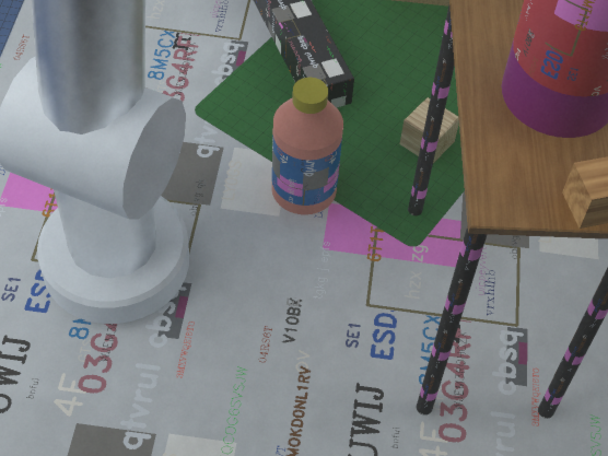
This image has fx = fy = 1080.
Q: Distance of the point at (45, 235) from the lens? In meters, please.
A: 0.947
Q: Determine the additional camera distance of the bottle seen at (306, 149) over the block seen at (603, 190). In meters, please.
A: 0.308
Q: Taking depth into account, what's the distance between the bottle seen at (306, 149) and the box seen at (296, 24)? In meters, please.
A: 0.217
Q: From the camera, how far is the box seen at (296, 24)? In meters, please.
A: 1.098
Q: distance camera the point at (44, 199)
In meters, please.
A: 1.011
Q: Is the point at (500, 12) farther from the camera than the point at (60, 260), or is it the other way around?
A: point at (60, 260)
